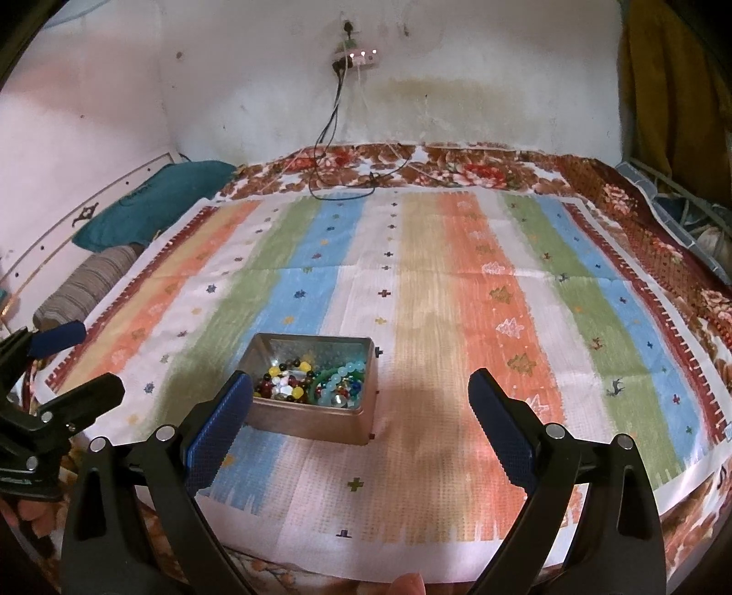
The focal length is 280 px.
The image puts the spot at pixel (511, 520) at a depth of 0.171 m.
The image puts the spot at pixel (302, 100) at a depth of 0.883 m.
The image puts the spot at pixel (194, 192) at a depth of 0.850 m.
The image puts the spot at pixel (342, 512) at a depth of 0.195 m.
